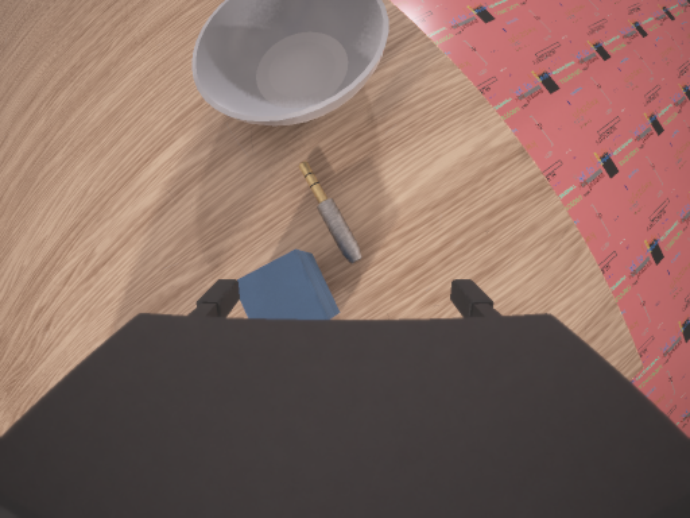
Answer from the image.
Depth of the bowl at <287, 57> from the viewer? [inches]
8.6 inches.
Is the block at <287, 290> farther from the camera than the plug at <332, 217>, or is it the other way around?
The plug.
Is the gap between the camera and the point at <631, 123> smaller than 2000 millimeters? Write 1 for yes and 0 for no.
1
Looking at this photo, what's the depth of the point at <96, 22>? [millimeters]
263 millimeters.
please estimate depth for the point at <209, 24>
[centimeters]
18.5 centimeters.
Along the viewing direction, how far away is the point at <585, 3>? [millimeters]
878 millimeters.
